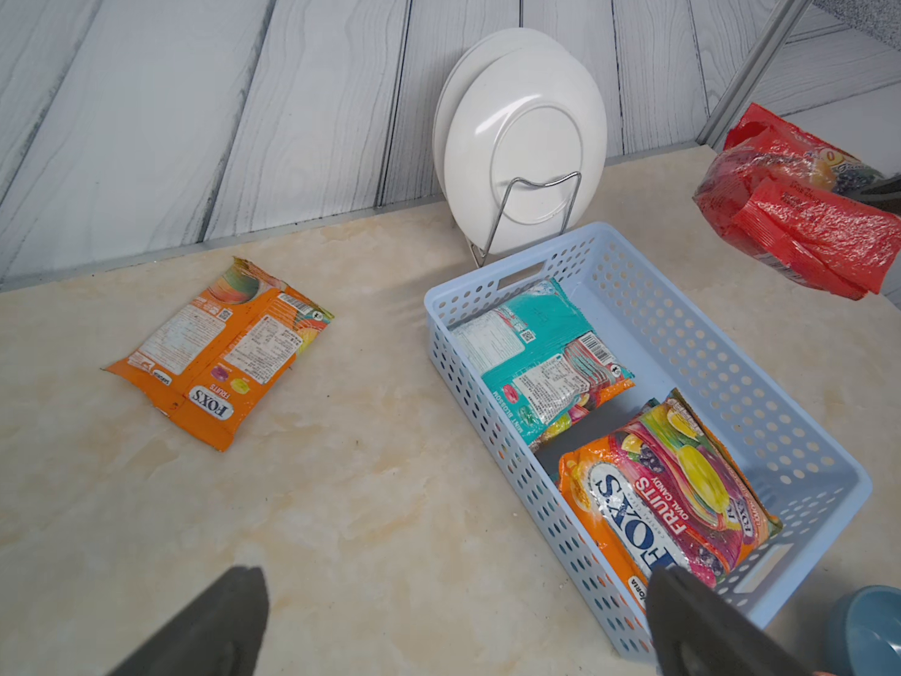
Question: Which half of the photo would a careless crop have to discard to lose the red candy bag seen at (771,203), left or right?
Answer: right

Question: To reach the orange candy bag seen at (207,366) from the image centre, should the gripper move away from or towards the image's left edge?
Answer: towards

